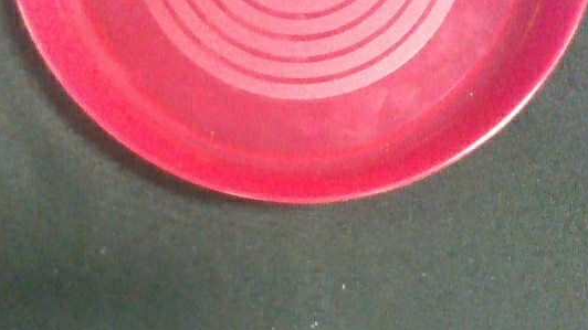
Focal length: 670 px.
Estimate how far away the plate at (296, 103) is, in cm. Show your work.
Physical size ≈ 14.6 cm
Edge pixels: (67, 92), (535, 92)
Apparent size = 535 - 67 = 468 px
Distance from the camera = focal length × physical size / apparent size = 670 × 14.6 / 468 = 20.9 cm
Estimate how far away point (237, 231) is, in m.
0.23
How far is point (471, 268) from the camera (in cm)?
22.9
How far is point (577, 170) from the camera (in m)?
0.23
